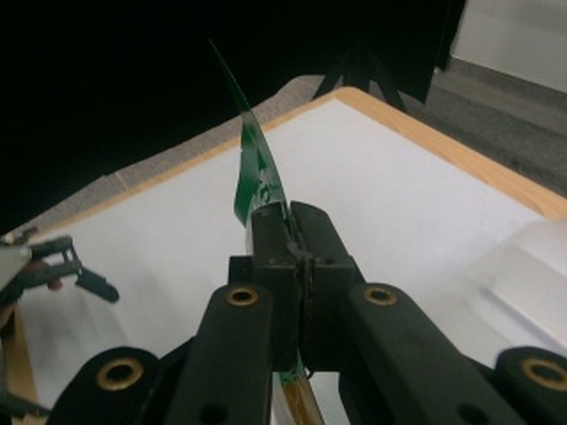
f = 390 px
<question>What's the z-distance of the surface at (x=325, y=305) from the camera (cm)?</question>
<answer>8.0 cm.</answer>
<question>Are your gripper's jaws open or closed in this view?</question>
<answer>The jaws are closed, pinched together on a thin item.</answer>
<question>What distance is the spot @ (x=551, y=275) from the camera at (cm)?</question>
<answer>31.2 cm.</answer>
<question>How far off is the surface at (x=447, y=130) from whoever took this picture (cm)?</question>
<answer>158.7 cm.</answer>
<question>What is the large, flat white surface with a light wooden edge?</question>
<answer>A tabletop</answer>
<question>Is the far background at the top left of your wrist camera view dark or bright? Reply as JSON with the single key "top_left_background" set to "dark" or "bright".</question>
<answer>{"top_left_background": "dark"}</answer>
